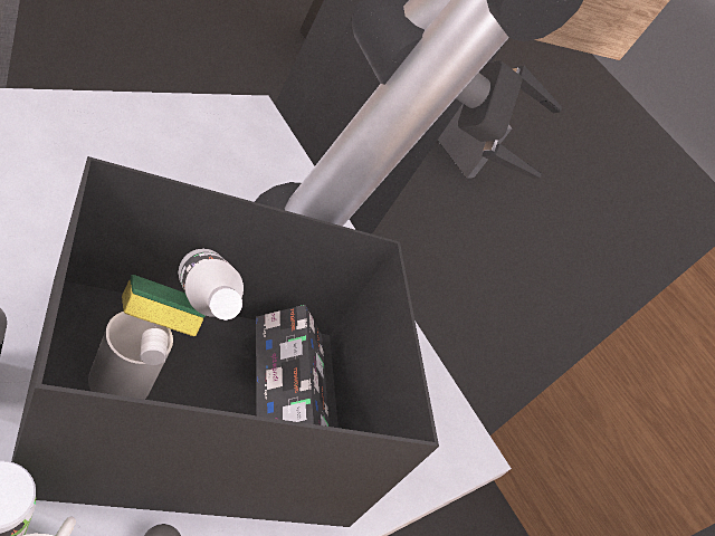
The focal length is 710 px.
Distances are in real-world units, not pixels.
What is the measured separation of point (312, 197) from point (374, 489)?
392 millimetres

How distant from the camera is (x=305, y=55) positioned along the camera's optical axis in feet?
5.368

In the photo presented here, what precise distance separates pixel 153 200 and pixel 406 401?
1.251 feet

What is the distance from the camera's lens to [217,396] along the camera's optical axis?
930 mm

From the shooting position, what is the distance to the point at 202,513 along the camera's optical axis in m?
0.822

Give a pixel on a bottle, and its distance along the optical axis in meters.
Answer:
(211, 284), 0.713 meters

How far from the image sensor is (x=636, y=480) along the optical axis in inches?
69.62

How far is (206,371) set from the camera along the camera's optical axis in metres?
0.948

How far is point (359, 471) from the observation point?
0.783 m

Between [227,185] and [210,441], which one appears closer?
[210,441]

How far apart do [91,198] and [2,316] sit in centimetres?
17.3

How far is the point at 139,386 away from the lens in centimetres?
83.5

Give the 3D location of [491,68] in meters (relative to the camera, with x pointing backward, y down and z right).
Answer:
(-1.002, -0.280, 0.188)

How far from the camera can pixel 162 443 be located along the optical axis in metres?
0.692

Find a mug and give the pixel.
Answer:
(120, 369)

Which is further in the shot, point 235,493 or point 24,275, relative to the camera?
point 24,275

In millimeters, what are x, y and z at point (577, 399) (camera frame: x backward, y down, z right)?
(-1867, 344, 576)

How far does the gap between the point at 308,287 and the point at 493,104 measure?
0.359 m

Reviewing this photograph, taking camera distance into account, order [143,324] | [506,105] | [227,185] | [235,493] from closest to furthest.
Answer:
1. [235,493]
2. [143,324]
3. [506,105]
4. [227,185]
